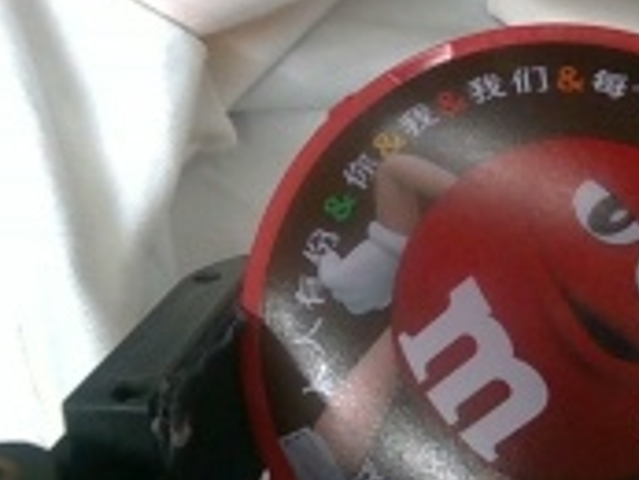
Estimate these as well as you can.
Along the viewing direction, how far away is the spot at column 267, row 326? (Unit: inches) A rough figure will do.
Approximately 3 inches

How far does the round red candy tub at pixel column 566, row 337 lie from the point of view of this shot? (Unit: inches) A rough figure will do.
Approximately 3 inches

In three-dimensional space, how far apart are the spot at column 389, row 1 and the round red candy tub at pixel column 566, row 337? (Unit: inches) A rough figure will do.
Approximately 7 inches

